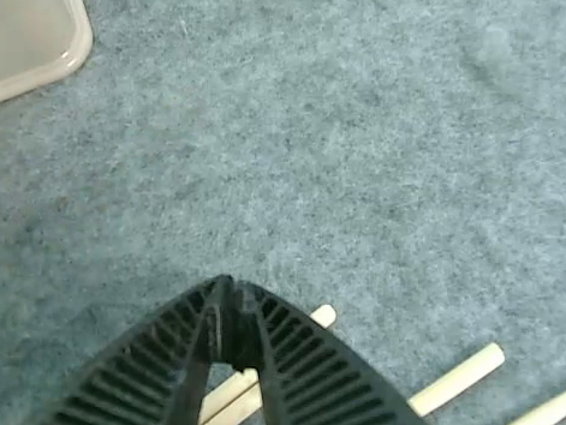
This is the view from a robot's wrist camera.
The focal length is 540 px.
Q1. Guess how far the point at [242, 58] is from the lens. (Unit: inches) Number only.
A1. 7.9

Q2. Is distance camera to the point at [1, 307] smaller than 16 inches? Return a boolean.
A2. true

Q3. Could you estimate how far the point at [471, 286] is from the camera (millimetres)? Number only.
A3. 161

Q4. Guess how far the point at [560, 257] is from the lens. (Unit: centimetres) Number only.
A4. 16.0

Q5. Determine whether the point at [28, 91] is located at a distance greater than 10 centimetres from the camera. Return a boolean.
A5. true

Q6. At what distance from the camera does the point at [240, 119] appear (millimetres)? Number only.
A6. 190

